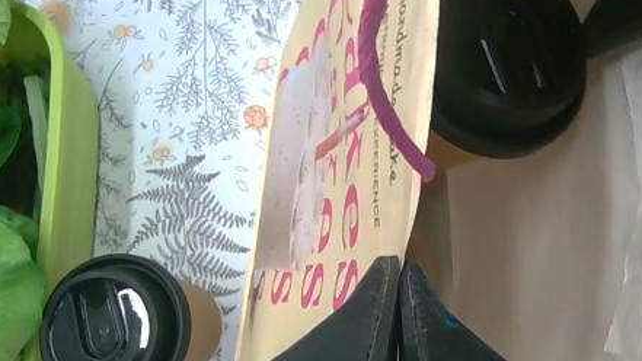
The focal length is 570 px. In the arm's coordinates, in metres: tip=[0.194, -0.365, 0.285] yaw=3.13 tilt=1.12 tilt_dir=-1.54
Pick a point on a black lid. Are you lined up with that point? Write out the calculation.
Black lid: pixel (117, 312)
Going straight down, the gripper lands at: (438, 320)
Gap right in the image ≈ -0.178 m
Gap up in the image ≈ 0.000 m
Image right, in the arm's axes = (cos(yaw), sin(yaw)) = (cos(3.13), sin(3.13)) = (-1.000, 0.012)
Image up, in the arm's axes = (-sin(yaw), cos(yaw)) = (-0.012, -1.000)
Move = gap right × image right + gap up × image up = -0.178 × (-1.000, 0.012) + 0.000 × (-0.012, -1.000) = (0.178, -0.002) m
New position = tip + move = (0.194, -0.365) + (0.178, -0.002) = (0.372, -0.367) m
Length of the move = √(0.178² + (-0.002)²) = 0.178 m
Lined up (within 0.02 m)? 0.178 ≥ 0.02, so no
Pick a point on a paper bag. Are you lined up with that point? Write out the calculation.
Paper bag: pixel (363, 221)
Going straight down, the gripper lands at: (438, 320)
Gap right in the image ≈ -0.011 m
Gap up in the image ≈ 0.016 m
Image right, in the arm's axes = (cos(yaw), sin(yaw)) = (cos(3.13), sin(3.13)) = (-1.000, 0.012)
Image up, in the arm's axes = (-sin(yaw), cos(yaw)) = (-0.012, -1.000)
Move = gap right × image right + gap up × image up = -0.011 × (-1.000, 0.012) + 0.016 × (-0.012, -1.000) = (0.011, -0.016) m
New position = tip + move = (0.194, -0.365) + (0.011, -0.016) = (0.205, -0.381) m
Length of the move = √(0.011² + (-0.016)²) = 0.019 m
Lined up (within 0.02 m)? 0.019 < 0.02, so yes
